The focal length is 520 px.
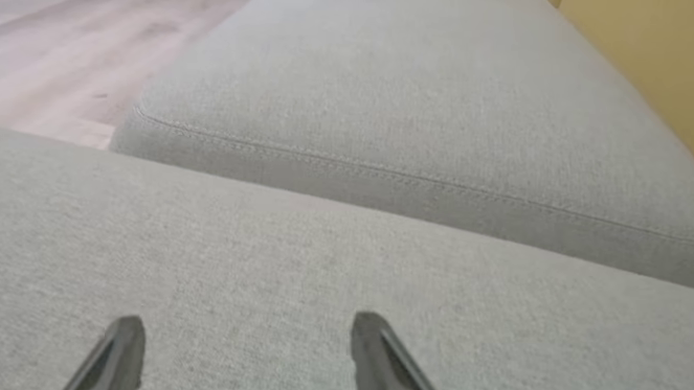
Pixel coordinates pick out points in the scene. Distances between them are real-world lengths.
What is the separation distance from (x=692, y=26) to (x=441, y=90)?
0.43 meters

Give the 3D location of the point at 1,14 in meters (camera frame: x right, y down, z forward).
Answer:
(-1.189, -0.645, 1.706)

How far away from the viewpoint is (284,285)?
0.20 m

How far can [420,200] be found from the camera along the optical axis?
16.74 inches

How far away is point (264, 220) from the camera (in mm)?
251

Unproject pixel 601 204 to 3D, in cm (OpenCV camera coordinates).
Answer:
(18.9, 1.0, 43.7)

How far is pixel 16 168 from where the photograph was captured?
9.61 inches

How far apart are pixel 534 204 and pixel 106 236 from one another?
329 millimetres

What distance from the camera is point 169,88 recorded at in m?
0.47

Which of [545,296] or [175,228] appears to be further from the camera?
[545,296]

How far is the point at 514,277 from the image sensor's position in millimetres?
255

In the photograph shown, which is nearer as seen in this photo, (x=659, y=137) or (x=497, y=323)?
(x=497, y=323)

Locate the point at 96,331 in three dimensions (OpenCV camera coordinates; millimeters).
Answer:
(-82, 44, 154)

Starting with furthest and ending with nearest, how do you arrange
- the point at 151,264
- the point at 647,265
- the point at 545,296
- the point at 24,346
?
the point at 647,265
the point at 545,296
the point at 151,264
the point at 24,346

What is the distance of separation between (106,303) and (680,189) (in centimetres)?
46.6

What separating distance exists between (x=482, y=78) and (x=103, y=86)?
3.615 ft

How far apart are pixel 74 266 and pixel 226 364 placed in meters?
0.08

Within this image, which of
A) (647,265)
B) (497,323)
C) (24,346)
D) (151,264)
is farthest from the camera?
(647,265)

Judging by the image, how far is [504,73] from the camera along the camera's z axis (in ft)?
1.91

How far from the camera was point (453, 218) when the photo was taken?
424 mm

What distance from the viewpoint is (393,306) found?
0.21 meters

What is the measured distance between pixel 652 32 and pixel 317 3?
0.48m

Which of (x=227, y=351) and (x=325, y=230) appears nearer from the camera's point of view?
(x=227, y=351)
